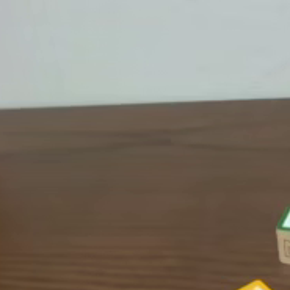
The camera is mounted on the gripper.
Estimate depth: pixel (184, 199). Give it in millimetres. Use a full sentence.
The distance between the lens and pixel (184, 199) is 451 mm.
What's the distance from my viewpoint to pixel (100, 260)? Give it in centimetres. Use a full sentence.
In camera coordinates, pixel (100, 260) has a depth of 40.0 cm.
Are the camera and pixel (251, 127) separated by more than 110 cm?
no
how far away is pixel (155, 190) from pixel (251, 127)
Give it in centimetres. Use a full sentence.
Pixel (251, 127) and pixel (155, 190) sit about 14.3 cm from each other.
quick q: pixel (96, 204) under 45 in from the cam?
yes
